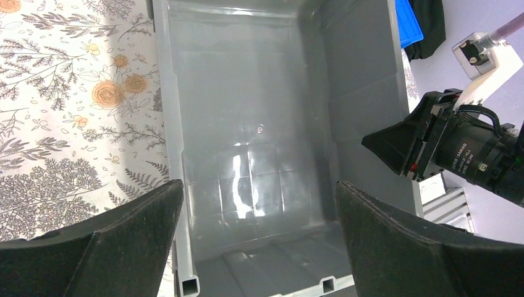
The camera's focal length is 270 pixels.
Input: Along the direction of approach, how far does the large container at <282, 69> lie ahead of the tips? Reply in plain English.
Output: Counting only the direction the gripper points, the large container at <282, 69> is ahead of the jaw tips by 0.322 metres.
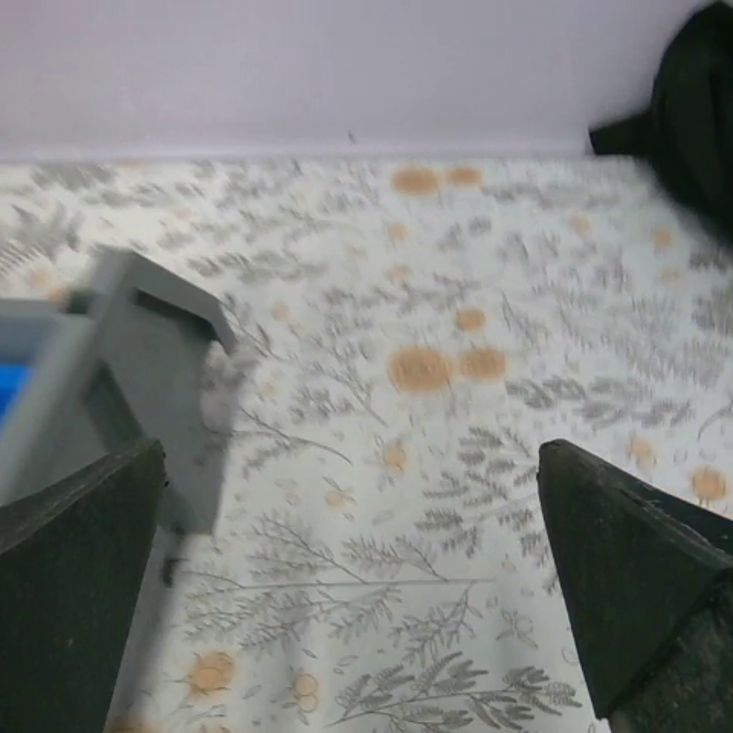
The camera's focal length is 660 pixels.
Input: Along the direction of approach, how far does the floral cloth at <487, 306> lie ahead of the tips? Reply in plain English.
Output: Counting only the direction the gripper points, the floral cloth at <487, 306> is ahead of the jaw tips by 0.239 metres.
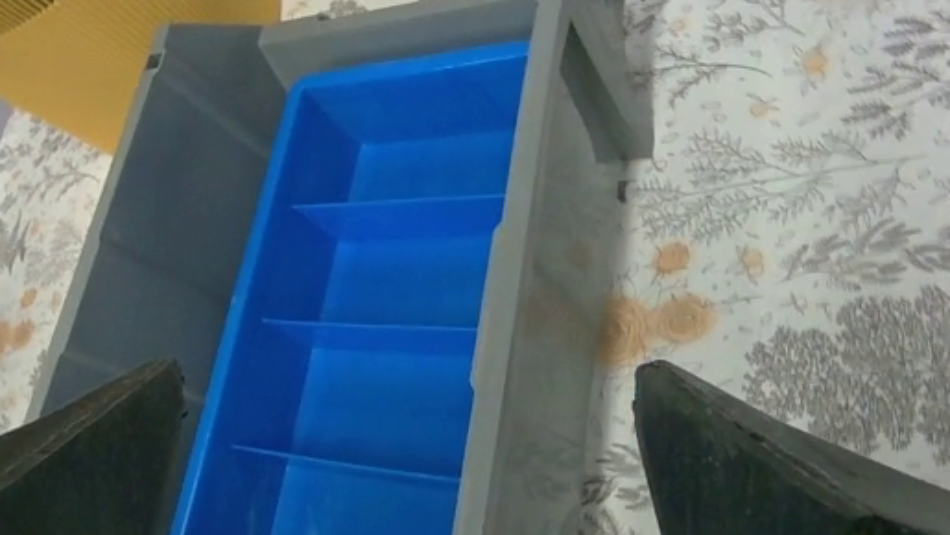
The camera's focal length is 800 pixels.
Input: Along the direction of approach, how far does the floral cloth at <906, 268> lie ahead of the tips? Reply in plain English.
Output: Counting only the direction the gripper points, the floral cloth at <906, 268> is ahead of the jaw tips by 0.186 metres.
